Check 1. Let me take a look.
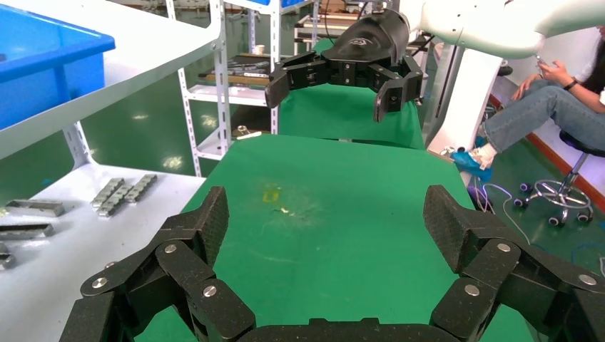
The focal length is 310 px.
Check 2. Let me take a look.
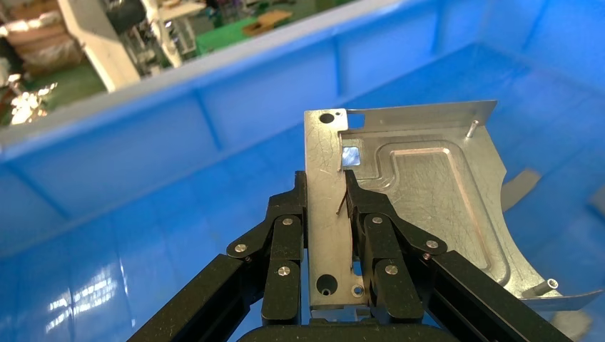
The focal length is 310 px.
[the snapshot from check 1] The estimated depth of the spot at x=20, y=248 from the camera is 64 cm.
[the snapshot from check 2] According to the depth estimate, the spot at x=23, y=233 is 27 cm from the camera.
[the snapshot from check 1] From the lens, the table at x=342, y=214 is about 64 cm away.
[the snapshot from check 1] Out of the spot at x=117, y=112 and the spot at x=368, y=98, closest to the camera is the spot at x=368, y=98.
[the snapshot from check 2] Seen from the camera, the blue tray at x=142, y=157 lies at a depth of 27 cm.
